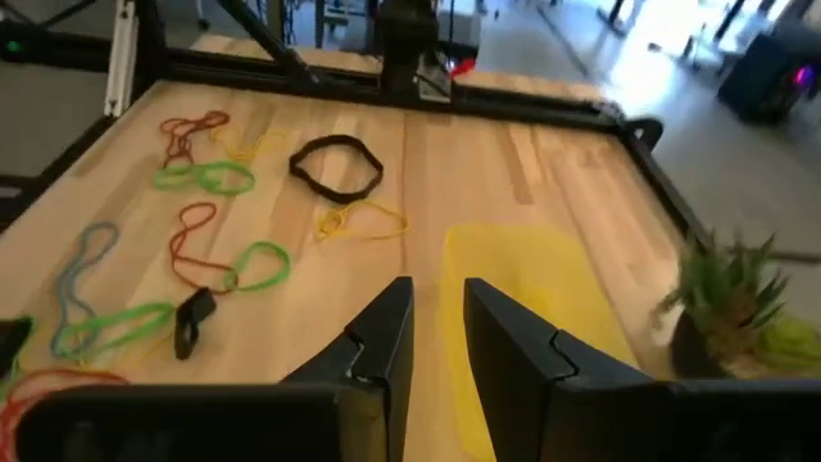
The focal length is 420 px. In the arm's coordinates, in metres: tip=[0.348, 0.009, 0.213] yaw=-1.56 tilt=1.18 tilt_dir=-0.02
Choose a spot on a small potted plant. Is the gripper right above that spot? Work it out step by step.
Small potted plant: pixel (736, 331)
Where the gripper would land: below the picture
Offset right in the picture ≈ 0.245 m
Offset up in the picture ≈ 0.106 m
Picture right, in the arm's axes = (cos(yaw), sin(yaw)) = (cos(-1.56), sin(-1.56)) = (0.011, -1.000)
Picture up, in the arm's axes = (-sin(yaw), cos(yaw)) = (1.000, 0.011)
Move = offset right × picture right + offset up × picture up = 0.245 × (0.011, -1.000) + 0.106 × (1.000, 0.011) = (0.109, -0.244) m
New position = tip + move = (0.348, 0.009) + (0.109, -0.244) = (0.457, -0.235) m
Distance to move = √(0.109² + (-0.244)²) = 0.267 m
Lined up (within 0.02 m)? 0.267 ≥ 0.02, so no
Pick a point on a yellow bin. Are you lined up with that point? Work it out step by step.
Yellow bin: pixel (529, 258)
Where the gripper would land: below the picture
Offset right in the picture ≈ 0.120 m
Offset up in the picture ≈ 0.210 m
Picture right, in the arm's axes = (cos(yaw), sin(yaw)) = (cos(-1.56), sin(-1.56)) = (0.011, -1.000)
Picture up, in the arm's axes = (-sin(yaw), cos(yaw)) = (1.000, 0.011)
Move = offset right × picture right + offset up × picture up = 0.120 × (0.011, -1.000) + 0.210 × (1.000, 0.011) = (0.211, -0.118) m
New position = tip + move = (0.348, 0.009) + (0.211, -0.118) = (0.559, -0.109) m
Distance to move = √(0.211² + (-0.118)²) = 0.242 m
Lined up (within 0.02 m)? 0.242 ≥ 0.02, so no
